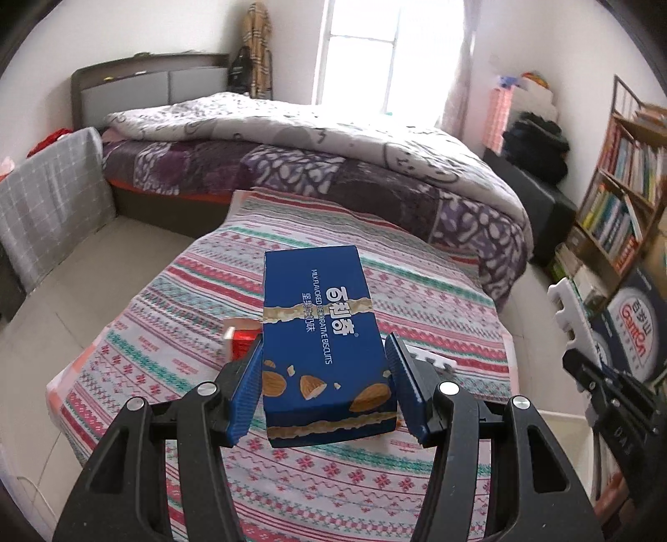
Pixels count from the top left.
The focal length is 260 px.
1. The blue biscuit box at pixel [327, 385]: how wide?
0.053 meters.
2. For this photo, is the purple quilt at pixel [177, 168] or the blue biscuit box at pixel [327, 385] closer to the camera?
The blue biscuit box.
